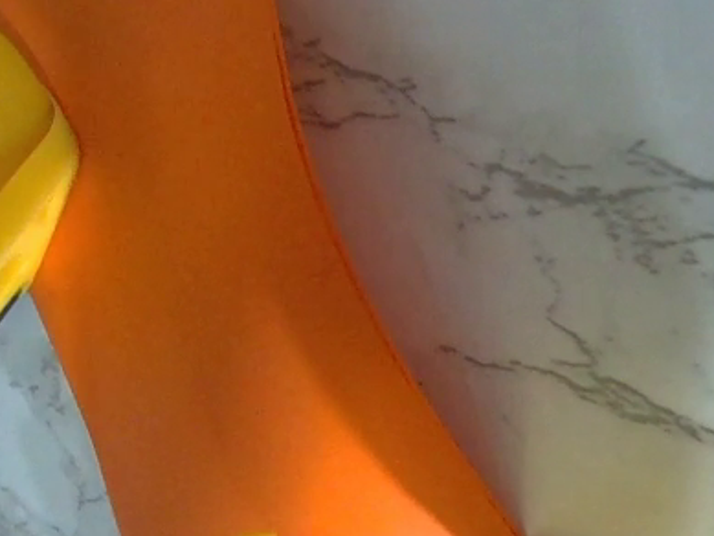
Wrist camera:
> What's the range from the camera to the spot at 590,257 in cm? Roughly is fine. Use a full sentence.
In this image, the depth of the spot at 590,257 is roughly 7 cm.
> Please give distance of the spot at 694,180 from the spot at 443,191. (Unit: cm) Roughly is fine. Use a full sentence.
The distance of the spot at 694,180 from the spot at 443,191 is about 3 cm.
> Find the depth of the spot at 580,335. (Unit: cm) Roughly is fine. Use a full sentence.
The z-distance from the camera to the spot at 580,335 is 8 cm.
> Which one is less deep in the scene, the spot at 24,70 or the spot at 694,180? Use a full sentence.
Of the spot at 24,70 and the spot at 694,180, the camera is closer to the spot at 694,180.
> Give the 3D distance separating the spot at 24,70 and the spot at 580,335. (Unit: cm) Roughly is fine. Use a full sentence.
The spot at 24,70 and the spot at 580,335 are 8 cm apart.
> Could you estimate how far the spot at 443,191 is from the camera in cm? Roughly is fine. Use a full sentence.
Seen from the camera, the spot at 443,191 lies at a depth of 8 cm.
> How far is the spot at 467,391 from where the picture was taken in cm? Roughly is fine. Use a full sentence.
The camera sees the spot at 467,391 at a depth of 9 cm.
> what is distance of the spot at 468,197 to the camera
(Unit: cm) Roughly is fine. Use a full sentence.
The spot at 468,197 has a depth from the camera of 8 cm.
